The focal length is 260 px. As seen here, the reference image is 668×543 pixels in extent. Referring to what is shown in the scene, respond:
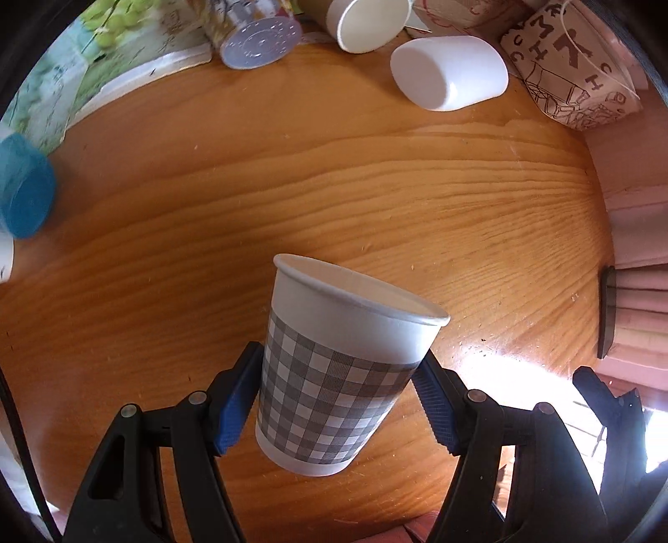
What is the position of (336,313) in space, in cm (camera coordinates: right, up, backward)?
(0.1, -1.0, -7.2)

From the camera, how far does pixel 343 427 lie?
0.285 feet

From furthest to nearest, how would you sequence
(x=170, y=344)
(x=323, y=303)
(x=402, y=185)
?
(x=402, y=185) > (x=170, y=344) > (x=323, y=303)

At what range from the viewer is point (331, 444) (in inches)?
3.54

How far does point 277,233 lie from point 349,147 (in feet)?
0.21

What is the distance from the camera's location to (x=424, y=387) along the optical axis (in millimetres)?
93

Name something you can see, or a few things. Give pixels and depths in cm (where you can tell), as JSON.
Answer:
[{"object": "grey-and-white checked paper cup", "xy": [334, 371], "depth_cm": 7.6}, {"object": "wooden table", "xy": [334, 188], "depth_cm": 12.9}, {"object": "blue cup", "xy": [23, 188]}]

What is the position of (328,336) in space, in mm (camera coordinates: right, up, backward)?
(-2, -17, -74)

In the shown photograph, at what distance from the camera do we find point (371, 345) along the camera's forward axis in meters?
0.07

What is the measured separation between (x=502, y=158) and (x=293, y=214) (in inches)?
6.76

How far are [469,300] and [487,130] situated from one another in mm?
137

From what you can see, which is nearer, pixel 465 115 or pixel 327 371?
pixel 327 371

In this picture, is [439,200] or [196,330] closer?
[196,330]

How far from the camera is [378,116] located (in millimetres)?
133

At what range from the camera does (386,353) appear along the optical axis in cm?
7.7

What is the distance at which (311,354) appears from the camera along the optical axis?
3.04 inches

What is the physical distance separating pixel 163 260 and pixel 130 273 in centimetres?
2.3

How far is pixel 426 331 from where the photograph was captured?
0.263 feet
